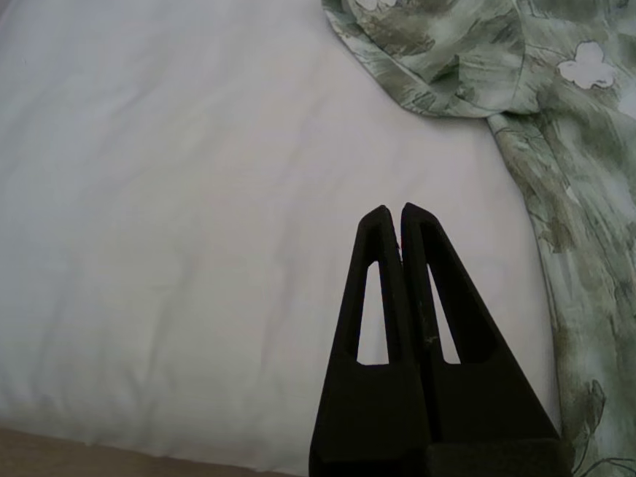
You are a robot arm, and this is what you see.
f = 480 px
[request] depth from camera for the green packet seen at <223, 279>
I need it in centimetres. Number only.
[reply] No green packet in view.
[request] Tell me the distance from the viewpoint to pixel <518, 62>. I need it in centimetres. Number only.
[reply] 31.4
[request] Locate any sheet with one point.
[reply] <106, 192>
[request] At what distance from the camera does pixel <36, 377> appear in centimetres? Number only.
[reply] 29.1
